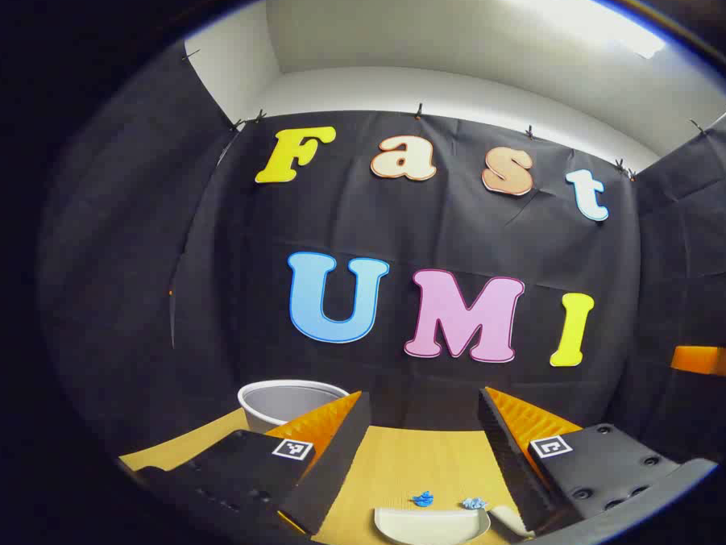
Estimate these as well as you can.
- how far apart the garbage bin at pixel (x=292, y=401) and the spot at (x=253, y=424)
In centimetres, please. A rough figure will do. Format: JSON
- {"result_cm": 15}
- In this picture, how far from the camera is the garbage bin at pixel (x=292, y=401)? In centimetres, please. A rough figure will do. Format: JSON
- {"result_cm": 47}
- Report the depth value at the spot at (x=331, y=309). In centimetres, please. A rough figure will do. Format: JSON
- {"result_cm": 69}
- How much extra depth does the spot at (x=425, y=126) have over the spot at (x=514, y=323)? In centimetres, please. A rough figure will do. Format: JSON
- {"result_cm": 13}
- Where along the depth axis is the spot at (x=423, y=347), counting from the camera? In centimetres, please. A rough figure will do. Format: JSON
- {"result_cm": 64}
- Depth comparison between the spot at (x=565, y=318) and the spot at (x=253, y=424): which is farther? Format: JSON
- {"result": "spot at (x=565, y=318)"}
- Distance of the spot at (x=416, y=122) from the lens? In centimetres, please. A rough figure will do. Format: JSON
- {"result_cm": 74}
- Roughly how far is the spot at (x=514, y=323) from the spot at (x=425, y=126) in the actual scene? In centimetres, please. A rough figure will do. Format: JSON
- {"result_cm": 78}
